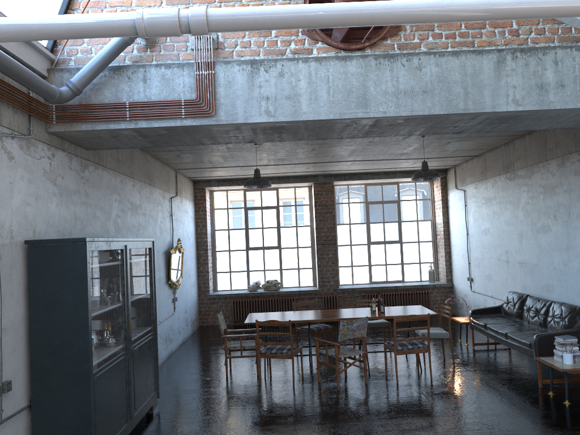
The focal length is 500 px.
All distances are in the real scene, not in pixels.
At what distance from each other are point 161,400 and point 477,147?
7619 millimetres

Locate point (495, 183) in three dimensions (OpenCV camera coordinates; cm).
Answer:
(426, -71, 1040)

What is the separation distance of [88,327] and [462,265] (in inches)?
399

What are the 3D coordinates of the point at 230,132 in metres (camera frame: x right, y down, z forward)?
(-0.67, -0.96, 5.67)

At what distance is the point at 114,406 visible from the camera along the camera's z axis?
521cm

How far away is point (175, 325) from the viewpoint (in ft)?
34.8

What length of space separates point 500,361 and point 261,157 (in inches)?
228

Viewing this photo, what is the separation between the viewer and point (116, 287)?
5.48 m

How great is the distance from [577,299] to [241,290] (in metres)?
8.73

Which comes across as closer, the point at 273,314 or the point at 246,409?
the point at 246,409

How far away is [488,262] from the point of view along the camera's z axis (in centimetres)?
1098

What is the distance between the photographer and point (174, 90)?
5.25 meters

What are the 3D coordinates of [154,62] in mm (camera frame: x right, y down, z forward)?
(-1449, -1654, 5364)

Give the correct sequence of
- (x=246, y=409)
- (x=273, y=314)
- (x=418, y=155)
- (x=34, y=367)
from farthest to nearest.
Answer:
1. (x=418, y=155)
2. (x=273, y=314)
3. (x=246, y=409)
4. (x=34, y=367)

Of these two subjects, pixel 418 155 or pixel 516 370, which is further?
pixel 418 155

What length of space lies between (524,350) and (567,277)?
1.48 meters

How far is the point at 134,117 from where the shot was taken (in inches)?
206

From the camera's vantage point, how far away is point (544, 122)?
231 inches

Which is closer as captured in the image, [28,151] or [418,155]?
[28,151]

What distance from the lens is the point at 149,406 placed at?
6.43 meters

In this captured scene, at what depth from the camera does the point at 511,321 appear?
8736 mm

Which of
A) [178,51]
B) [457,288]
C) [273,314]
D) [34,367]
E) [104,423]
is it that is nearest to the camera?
[34,367]

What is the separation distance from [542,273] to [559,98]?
432cm
